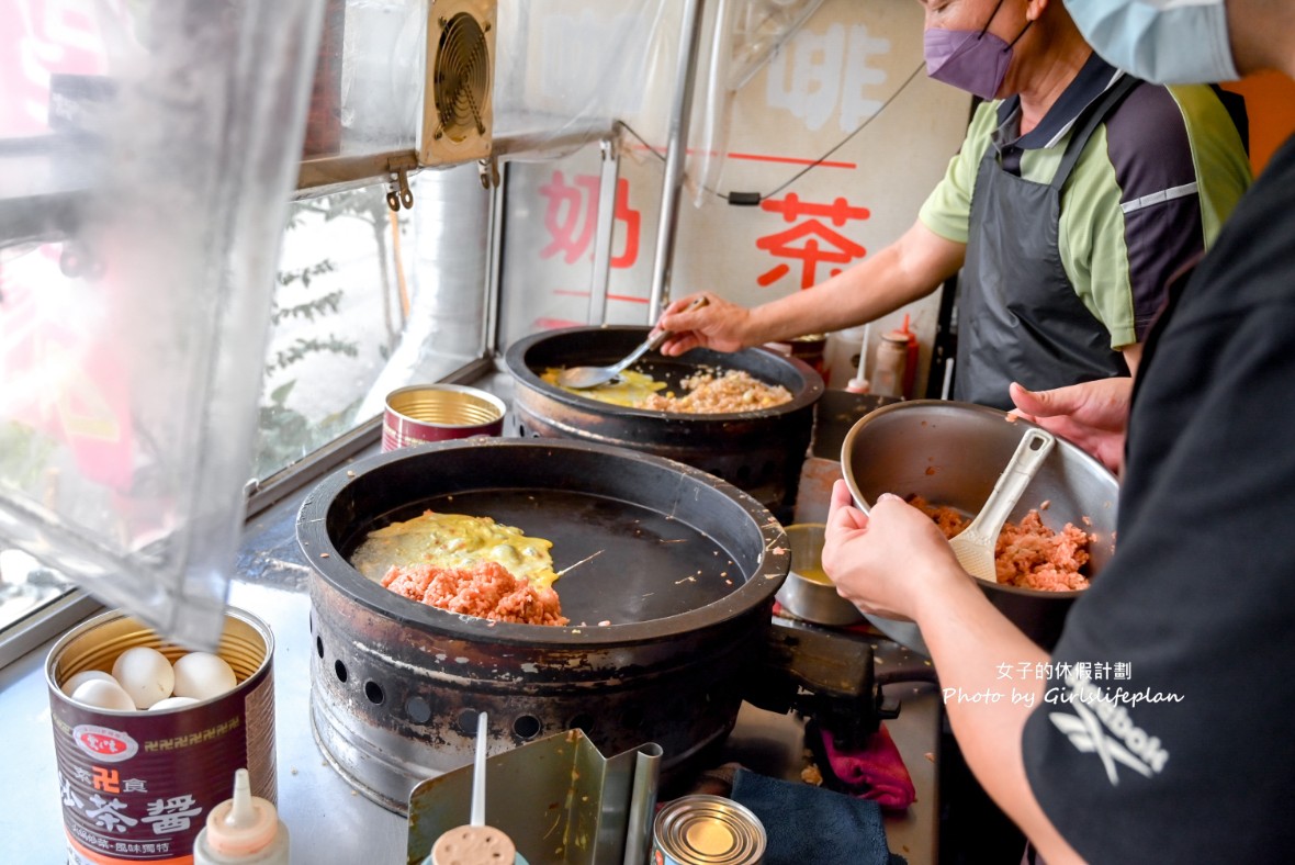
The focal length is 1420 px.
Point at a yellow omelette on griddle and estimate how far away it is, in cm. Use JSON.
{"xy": [454, 547], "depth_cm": 149.8}
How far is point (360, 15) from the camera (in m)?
1.480
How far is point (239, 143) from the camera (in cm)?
88.8
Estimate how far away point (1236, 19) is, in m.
0.967
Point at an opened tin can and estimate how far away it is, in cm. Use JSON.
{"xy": [439, 415], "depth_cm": 178.8}
